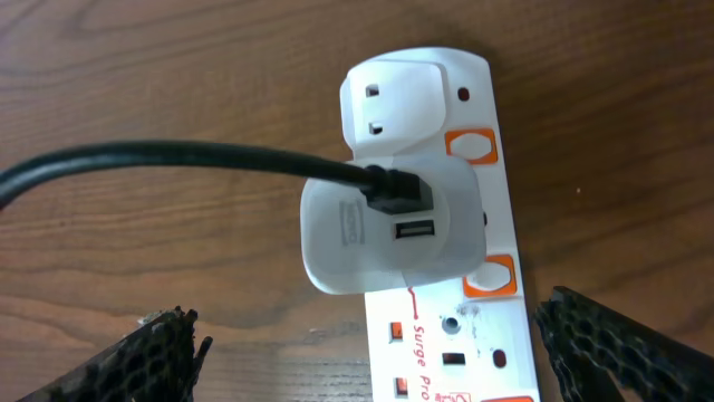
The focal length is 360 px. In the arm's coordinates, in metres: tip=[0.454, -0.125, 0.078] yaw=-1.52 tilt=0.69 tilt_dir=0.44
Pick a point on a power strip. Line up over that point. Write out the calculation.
Power strip: at (447, 327)
Going straight down, the gripper lands at: (397, 310)
Offset right in the image ≈ 0.021 m
Offset up in the image ≈ -0.006 m
Image right, in the arm's axes = (cos(yaw), sin(yaw)) = (cos(-1.52), sin(-1.52)) = (0.051, -0.999)
Image up, in the arm's axes = (-sin(yaw), cos(yaw)) = (0.999, 0.051)
Move = offset right × image right + offset up × image up = 0.021 × (0.051, -0.999) + (-0.006) × (0.999, 0.051) = (-0.005, -0.021) m
New position = tip + move = (0.454, -0.125) + (-0.005, -0.021) = (0.449, -0.146) m
Length of the move = √((-0.005)² + (-0.021)²) = 0.022 m
Already lined up (within 0.02 m)? 0.022 ≥ 0.02, so no
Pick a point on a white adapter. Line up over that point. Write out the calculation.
White adapter: at (373, 250)
Going straight down, the gripper lands at: (397, 310)
Offset right in the image ≈ -0.001 m
Offset up in the image ≈ 0.023 m
Image right, in the arm's axes = (cos(yaw), sin(yaw)) = (cos(-1.52), sin(-1.52)) = (0.051, -0.999)
Image up, in the arm's axes = (-sin(yaw), cos(yaw)) = (0.999, 0.051)
Move = offset right × image right + offset up × image up = -0.001 × (0.051, -0.999) + 0.023 × (0.999, 0.051) = (0.023, 0.002) m
New position = tip + move = (0.454, -0.125) + (0.023, 0.002) = (0.477, -0.123) m
Length of the move = √(0.023² + 0.002²) = 0.023 m
Already lined up (within 0.02 m)? 0.023 ≥ 0.02, so no
